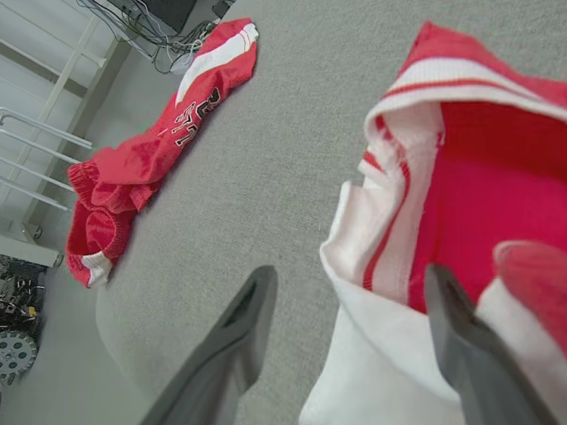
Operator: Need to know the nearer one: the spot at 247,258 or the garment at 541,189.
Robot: That would be the garment at 541,189.
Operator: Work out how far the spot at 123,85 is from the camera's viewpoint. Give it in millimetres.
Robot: About 2397 millimetres.
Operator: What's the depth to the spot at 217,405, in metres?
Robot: I'd say 0.068 metres.
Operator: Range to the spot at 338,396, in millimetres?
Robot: Looks like 116 millimetres.
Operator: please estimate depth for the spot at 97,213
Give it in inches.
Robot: It's 16.9 inches away.
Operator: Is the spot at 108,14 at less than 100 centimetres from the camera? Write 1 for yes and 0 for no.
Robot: 0
